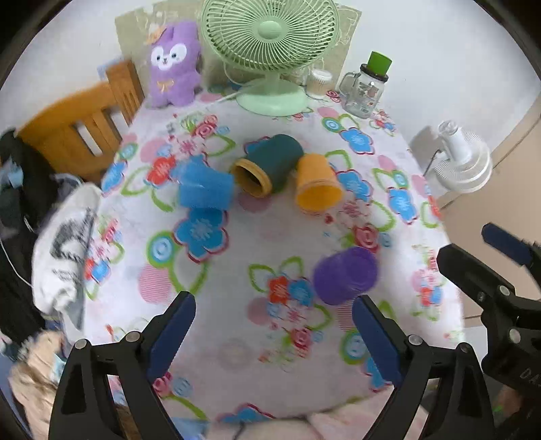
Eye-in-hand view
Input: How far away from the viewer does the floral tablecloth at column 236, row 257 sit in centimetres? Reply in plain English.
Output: Close to 28.5 centimetres.
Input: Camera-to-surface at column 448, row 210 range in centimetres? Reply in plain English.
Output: The depth is 101.7 centimetres.
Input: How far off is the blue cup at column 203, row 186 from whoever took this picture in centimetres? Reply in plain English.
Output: I'd estimate 25.6 centimetres.
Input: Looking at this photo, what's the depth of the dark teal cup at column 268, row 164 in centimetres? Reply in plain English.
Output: Close to 28.5 centimetres.
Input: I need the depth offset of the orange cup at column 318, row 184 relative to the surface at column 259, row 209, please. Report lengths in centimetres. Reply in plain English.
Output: Estimated -5.6 centimetres.
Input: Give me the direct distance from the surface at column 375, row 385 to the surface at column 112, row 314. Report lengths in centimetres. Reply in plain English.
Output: Around 41.7 centimetres.
